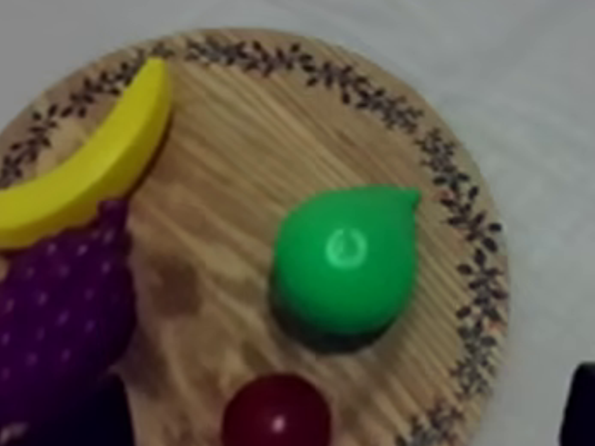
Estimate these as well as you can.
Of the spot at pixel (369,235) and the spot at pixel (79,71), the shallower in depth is the spot at pixel (369,235).
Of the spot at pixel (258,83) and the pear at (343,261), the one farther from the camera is the spot at pixel (258,83).
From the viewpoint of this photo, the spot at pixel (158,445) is 32 centimeters away.
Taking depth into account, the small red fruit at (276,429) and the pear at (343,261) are 8 centimeters apart.
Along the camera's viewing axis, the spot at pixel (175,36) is 43 centimeters out.
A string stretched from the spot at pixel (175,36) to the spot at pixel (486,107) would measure 21 centimeters.
